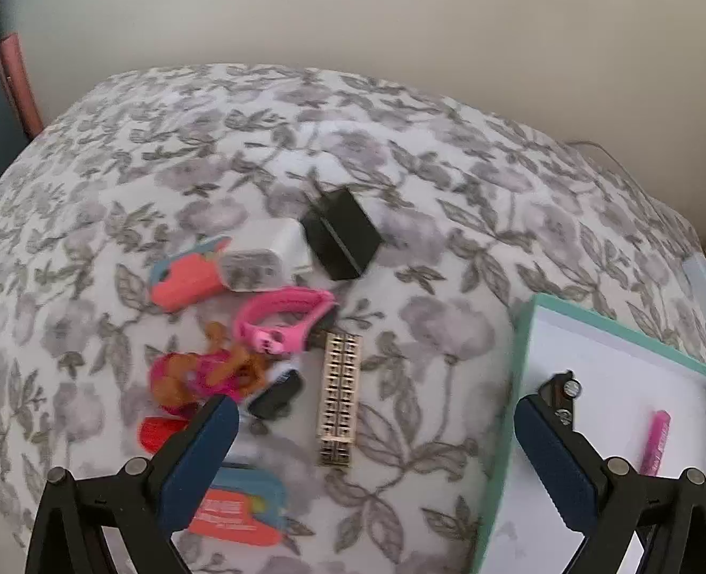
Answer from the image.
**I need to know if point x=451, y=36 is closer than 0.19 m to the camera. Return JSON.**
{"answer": false}

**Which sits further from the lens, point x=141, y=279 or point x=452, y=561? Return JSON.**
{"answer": "point x=141, y=279"}

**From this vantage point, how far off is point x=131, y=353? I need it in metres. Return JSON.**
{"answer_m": 0.198}

